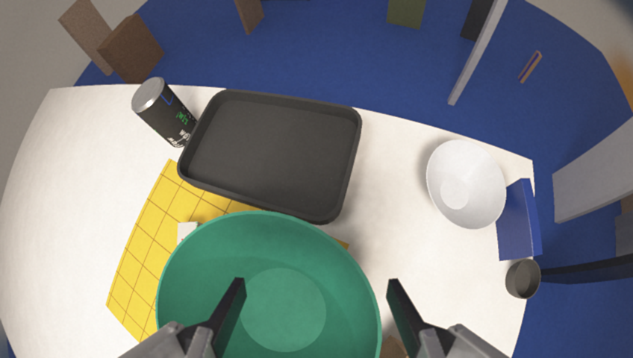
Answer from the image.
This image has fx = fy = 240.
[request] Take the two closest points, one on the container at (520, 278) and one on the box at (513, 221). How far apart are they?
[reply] 0.8 cm
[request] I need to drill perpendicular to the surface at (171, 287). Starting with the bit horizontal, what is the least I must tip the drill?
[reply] 9°
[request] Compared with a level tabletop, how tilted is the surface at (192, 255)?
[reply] 78°
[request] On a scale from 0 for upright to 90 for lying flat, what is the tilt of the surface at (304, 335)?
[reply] 90°
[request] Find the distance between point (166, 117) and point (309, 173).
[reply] 23.2 cm
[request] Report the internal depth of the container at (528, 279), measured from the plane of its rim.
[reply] 2.1 cm
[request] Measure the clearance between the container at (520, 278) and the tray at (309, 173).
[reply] 26.4 cm
